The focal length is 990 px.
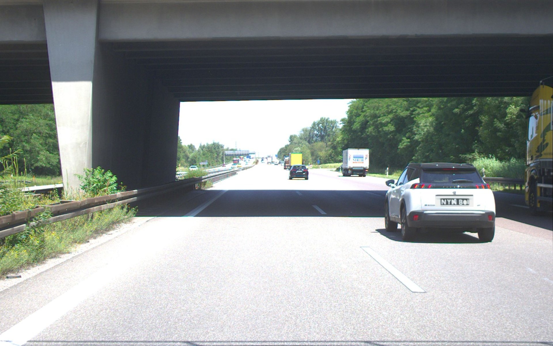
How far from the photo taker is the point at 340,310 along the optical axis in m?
10.2

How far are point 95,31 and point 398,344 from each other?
19.3 metres

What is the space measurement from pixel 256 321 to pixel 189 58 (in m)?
23.4

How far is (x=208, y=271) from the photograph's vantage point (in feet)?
45.4

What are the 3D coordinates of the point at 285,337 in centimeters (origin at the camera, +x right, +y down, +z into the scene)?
(10, 146, 864)

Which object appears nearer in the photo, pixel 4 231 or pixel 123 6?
pixel 4 231

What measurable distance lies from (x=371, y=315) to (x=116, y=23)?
18109mm

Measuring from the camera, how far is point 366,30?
27.0 m

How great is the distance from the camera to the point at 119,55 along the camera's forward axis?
2890 centimetres

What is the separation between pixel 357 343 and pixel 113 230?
518 inches

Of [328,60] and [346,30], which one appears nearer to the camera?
[346,30]

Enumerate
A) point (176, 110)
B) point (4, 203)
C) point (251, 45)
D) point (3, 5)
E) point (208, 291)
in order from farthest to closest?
point (176, 110) > point (251, 45) > point (3, 5) > point (4, 203) > point (208, 291)

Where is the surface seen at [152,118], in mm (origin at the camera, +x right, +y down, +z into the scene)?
(-4643, -1930, 37398)

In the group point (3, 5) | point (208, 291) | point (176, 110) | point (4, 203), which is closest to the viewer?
point (208, 291)

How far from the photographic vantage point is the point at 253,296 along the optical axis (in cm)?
1130

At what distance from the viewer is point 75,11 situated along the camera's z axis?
25891 mm

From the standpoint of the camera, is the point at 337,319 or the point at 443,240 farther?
the point at 443,240

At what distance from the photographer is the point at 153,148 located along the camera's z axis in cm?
3995

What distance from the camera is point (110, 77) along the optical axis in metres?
27.5

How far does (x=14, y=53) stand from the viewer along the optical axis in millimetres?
31556

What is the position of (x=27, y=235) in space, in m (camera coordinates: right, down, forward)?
(-3.62, 0.96, 14.46)

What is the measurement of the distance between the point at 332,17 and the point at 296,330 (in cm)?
1877

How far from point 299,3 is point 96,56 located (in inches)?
222
